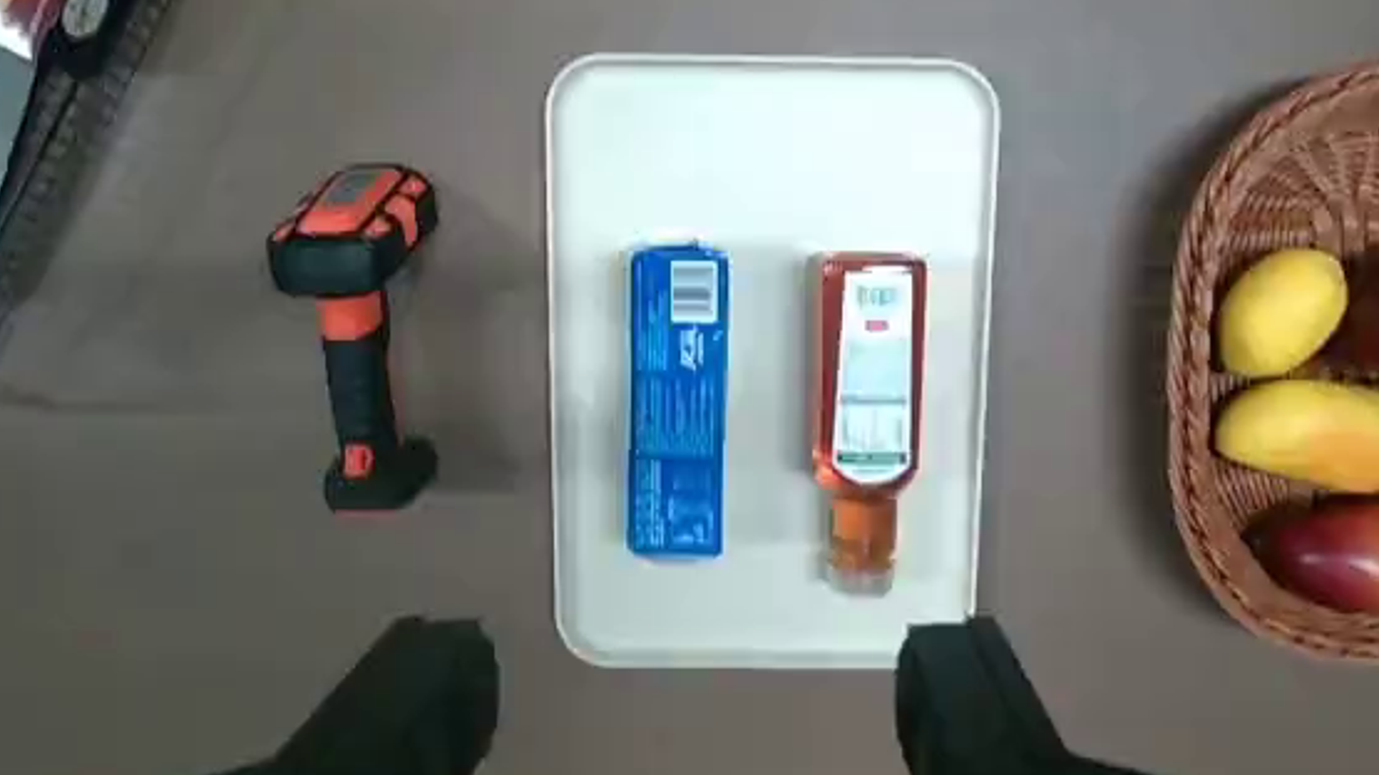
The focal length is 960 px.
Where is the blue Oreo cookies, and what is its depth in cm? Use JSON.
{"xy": [677, 398], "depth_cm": 53.2}
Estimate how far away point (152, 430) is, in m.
0.593
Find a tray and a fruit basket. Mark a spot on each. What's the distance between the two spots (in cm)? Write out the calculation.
Tray: pixel (773, 105), depth: about 56.3 cm
Fruit basket: pixel (1347, 358), depth: about 56.7 cm
Offset in the image plane: about 37.2 cm
Depth offset = 56.7 - 56.3 = 0.4 cm
Total distance = sqrt(offset in the image plane^2 + depth offset^2) = sqrt(37.2^2 + 0.4^2) = 37.2 cm
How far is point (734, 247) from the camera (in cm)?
57.6
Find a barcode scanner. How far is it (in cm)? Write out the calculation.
Location: (354, 339)
Edges: (352, 165), (352, 510)
Apparent size = 510 - 165 = 345 px
Actual size: about 19.3 cm
Depth = focal length * actual size / apparent size = 960 * 19.3 / 345 = 53.7 cm
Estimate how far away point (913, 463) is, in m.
0.536
